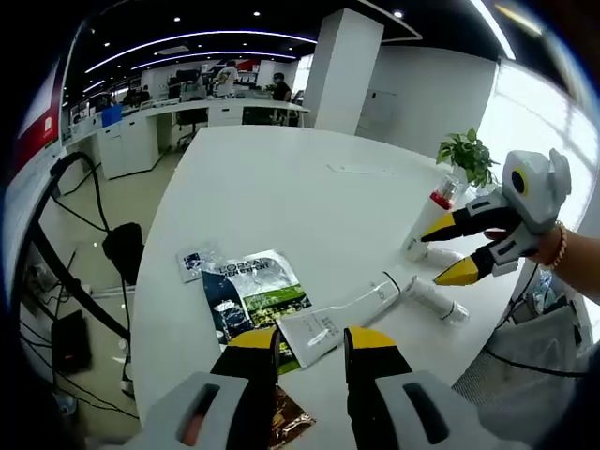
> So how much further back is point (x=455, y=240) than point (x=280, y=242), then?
12.9 centimetres farther.
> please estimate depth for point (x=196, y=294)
Its depth is about 20.5 centimetres.
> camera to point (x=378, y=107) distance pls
Point (x=378, y=107) sits about 272.9 centimetres away.
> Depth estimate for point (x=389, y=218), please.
About 42.1 centimetres.
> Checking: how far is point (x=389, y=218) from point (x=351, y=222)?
approx 11.2 centimetres
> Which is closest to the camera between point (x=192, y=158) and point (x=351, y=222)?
Closer: point (x=351, y=222)
